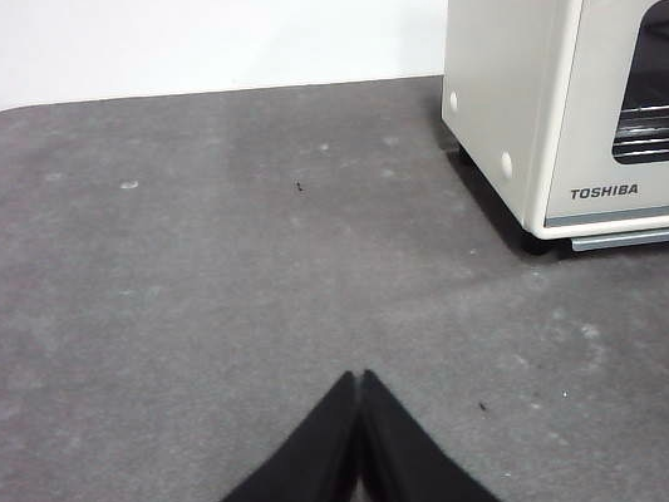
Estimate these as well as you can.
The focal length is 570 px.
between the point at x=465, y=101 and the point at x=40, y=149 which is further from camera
The point at x=40, y=149
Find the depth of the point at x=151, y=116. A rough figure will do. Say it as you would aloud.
Six hundred thirty-six millimetres
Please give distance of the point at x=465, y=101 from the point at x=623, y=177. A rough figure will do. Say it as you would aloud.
One hundred forty-nine millimetres
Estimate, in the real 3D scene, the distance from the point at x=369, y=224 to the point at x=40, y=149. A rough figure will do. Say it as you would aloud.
Three hundred fifty-two millimetres
